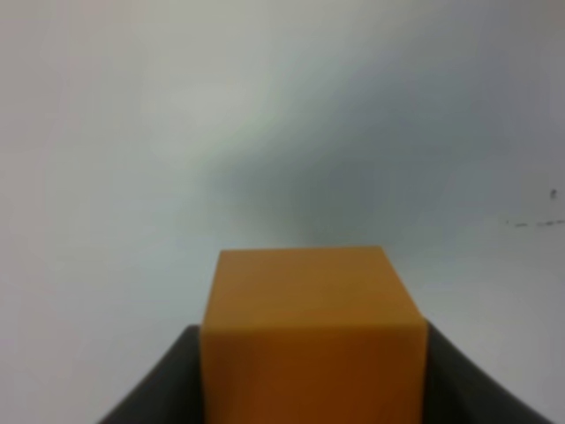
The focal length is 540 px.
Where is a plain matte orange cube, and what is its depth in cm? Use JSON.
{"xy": [314, 333], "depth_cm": 9.8}
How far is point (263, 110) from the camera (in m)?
0.185
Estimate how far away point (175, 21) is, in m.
0.179
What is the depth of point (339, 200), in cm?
19.1
